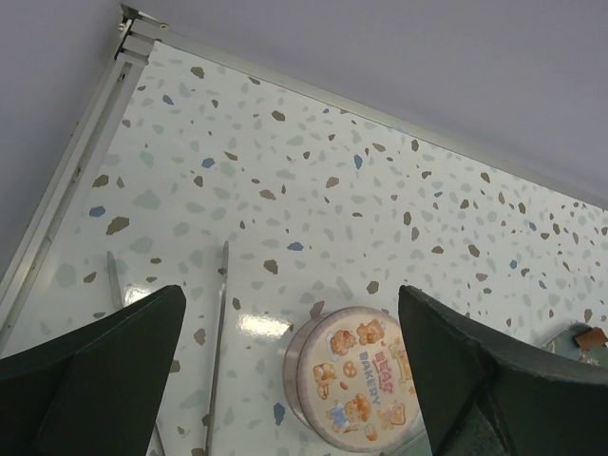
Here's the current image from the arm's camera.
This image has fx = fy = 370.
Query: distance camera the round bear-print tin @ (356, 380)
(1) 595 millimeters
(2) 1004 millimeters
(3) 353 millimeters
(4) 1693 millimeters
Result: (3) 353 millimeters
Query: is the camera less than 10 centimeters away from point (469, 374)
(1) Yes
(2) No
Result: (1) Yes
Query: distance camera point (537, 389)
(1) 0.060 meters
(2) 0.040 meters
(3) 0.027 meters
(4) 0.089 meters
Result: (1) 0.060 meters
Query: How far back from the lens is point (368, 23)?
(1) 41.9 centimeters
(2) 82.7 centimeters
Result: (1) 41.9 centimeters
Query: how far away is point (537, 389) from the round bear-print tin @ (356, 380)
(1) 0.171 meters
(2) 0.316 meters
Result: (2) 0.316 meters
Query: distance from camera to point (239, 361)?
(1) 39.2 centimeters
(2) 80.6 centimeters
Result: (1) 39.2 centimeters
